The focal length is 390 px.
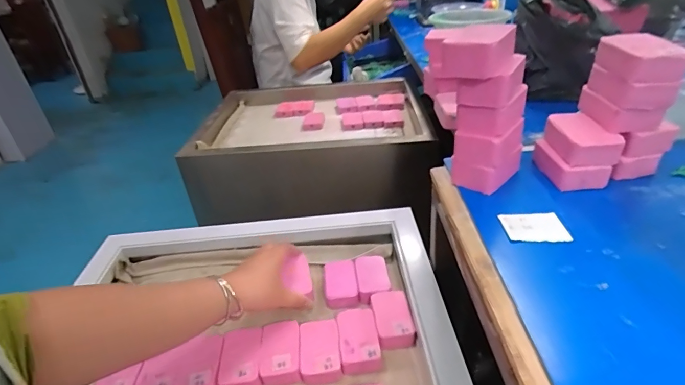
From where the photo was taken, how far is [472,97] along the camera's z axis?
363mm

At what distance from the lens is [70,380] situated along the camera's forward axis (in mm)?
312

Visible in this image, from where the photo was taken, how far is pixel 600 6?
0.554 meters

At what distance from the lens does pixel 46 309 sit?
29.0 centimetres

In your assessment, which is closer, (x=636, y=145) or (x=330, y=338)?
(x=636, y=145)

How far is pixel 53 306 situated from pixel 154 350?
10.4cm

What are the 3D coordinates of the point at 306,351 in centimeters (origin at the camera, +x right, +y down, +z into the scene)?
(-4.2, 18.3, 45.2)

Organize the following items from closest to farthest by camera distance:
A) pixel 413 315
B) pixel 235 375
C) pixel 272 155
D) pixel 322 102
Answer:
pixel 235 375 → pixel 413 315 → pixel 272 155 → pixel 322 102

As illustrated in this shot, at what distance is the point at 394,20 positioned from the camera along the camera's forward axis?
1.228 m

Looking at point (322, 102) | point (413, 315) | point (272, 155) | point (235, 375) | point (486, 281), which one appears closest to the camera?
point (486, 281)

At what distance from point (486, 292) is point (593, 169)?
185 mm

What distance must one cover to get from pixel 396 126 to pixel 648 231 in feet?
1.963

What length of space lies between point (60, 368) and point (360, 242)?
0.422 metres

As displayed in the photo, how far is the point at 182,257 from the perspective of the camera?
623 millimetres

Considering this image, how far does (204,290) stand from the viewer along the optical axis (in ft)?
1.357

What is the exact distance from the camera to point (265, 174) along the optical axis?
767 mm

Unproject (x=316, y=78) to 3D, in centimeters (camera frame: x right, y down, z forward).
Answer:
(-8.4, -35.9, 123.3)

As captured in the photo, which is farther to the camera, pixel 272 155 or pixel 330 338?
pixel 272 155

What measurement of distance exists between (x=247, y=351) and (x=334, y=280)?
0.508 ft

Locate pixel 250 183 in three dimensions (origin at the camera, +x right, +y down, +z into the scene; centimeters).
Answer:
(-18.4, -1.8, 77.4)

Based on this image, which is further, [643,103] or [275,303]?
[275,303]

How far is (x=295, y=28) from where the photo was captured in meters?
1.031

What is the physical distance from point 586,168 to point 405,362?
28.6cm
